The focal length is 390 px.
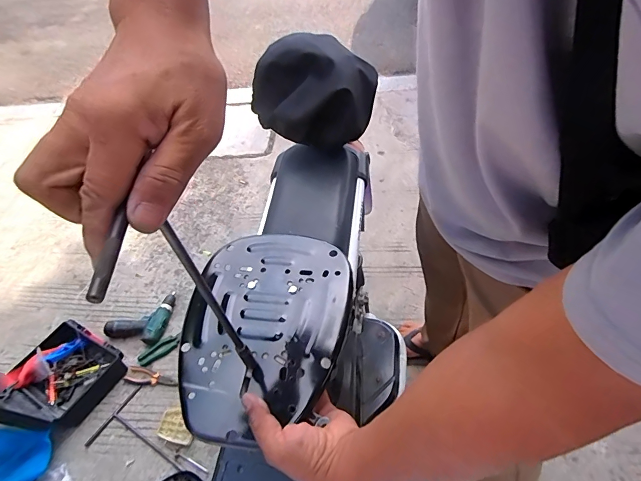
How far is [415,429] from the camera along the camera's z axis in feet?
0.967

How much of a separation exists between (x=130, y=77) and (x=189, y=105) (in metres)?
0.034

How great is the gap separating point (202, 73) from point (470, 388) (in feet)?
0.873

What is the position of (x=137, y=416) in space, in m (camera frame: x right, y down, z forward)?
(-0.528, 0.505, 1.104)

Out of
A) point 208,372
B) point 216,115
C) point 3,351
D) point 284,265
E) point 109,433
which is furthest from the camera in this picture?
point 3,351

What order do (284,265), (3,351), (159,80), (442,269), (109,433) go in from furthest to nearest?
(3,351) → (109,433) → (442,269) → (284,265) → (159,80)

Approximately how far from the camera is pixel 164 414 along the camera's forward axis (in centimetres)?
109.5

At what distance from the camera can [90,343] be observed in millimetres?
1231

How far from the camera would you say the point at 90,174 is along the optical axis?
0.217m

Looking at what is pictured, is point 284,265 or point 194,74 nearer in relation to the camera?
point 194,74

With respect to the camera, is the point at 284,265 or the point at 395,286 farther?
the point at 395,286

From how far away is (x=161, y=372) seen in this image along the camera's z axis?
1187mm

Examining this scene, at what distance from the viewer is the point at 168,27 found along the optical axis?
0.235 meters

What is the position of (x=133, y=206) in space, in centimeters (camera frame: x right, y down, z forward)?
(-11.1, -2.0, 22.7)

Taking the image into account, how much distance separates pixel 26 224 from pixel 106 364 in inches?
37.56

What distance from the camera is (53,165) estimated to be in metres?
0.220

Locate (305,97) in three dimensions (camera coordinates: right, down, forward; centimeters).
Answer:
(-2.8, -26.5, 71.5)

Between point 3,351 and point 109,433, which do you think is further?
point 3,351

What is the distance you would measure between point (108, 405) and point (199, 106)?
1.204 meters

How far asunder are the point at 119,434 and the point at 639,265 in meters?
1.264

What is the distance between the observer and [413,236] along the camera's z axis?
1486mm

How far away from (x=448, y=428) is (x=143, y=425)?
42.51 inches

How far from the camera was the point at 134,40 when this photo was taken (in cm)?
23.3
